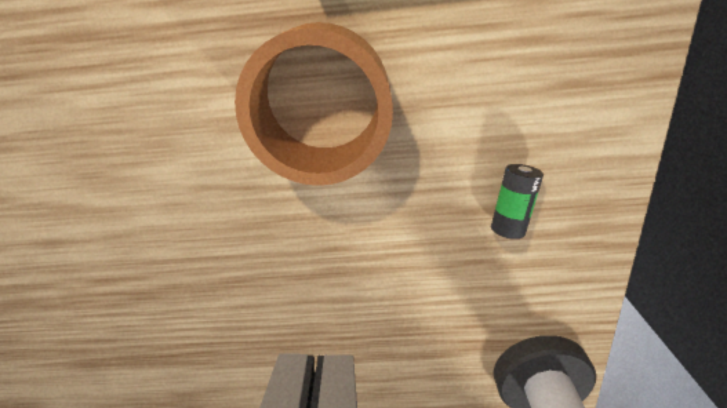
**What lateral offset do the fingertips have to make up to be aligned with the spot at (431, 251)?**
65mm to the right

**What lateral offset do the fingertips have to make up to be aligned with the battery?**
117mm to the right

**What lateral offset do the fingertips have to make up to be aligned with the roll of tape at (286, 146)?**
44mm to the left

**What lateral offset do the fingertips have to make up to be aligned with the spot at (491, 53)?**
92mm to the right

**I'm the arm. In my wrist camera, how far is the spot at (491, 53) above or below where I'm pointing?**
40mm up

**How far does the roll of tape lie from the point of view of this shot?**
280mm

